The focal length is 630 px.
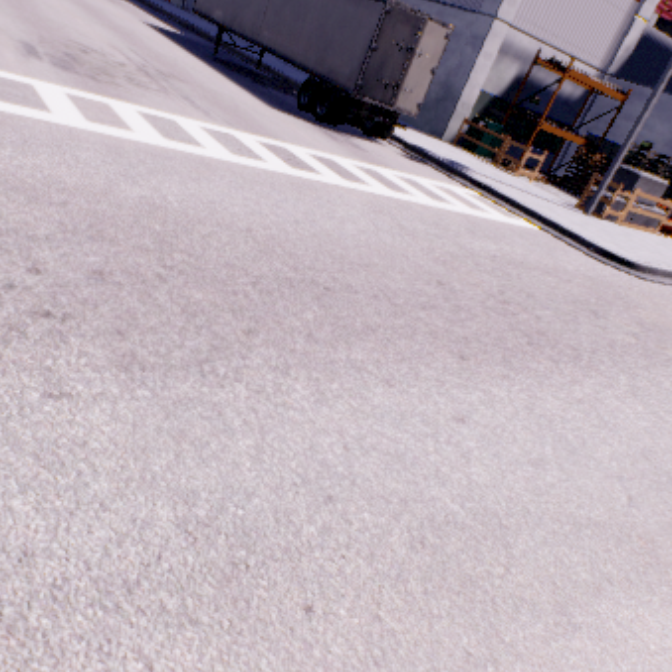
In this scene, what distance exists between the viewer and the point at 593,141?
30.7 m

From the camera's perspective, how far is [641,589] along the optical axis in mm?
4711

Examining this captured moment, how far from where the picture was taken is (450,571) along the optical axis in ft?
13.4

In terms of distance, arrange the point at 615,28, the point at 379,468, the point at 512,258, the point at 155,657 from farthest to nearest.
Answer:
the point at 615,28 > the point at 512,258 > the point at 379,468 > the point at 155,657

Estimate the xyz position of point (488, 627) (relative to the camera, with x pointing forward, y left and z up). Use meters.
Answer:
(3.78, -0.89, -1.74)

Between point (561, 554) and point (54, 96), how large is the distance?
11.2 m

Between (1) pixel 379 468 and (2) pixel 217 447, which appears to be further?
(1) pixel 379 468

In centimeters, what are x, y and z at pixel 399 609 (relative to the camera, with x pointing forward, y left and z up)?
(363, -35, -158)

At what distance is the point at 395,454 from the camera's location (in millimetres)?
5057

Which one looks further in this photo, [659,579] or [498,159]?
[498,159]

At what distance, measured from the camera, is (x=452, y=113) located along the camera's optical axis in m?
27.1

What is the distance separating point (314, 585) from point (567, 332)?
751cm

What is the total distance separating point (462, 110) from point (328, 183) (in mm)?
16274

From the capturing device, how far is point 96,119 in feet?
35.8

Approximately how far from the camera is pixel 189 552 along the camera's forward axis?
340 cm

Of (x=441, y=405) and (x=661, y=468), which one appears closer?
(x=441, y=405)

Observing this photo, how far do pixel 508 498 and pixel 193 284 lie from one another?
363cm

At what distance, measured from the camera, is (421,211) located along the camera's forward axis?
14129mm

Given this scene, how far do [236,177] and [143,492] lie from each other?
816 cm

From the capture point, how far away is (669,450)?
7.24 metres

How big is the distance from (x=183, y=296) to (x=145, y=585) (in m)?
3.49

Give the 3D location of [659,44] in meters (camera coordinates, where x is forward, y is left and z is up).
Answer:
(31.68, -15.21, 13.76)

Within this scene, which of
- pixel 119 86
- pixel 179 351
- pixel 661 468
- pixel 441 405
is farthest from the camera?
pixel 119 86
